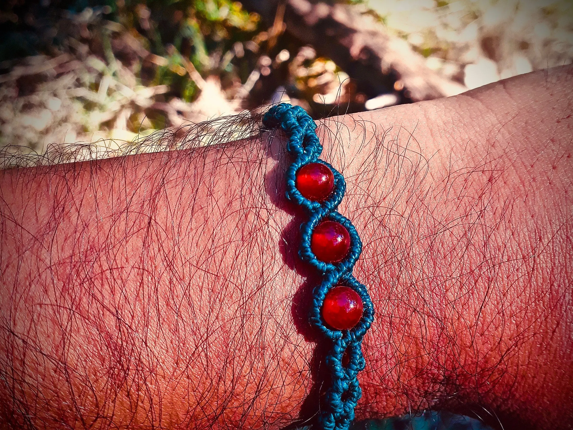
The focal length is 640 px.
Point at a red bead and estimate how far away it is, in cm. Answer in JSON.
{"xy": [341, 308], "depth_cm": 11.3}
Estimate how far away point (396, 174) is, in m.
0.128
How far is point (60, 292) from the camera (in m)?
0.116
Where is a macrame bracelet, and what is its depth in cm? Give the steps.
Pixel: (332, 263)
Endpoints: (302, 108), (347, 429)
Span in the image = sqrt((347 - 302)**2 + (429 - 108)**2) = 324 px
Actual span ~ 5.9 cm
Distance from the camera = focal length * actual span / span in the image = 640 * 5.9 / 324 = 11.7 cm
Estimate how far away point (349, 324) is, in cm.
11.3
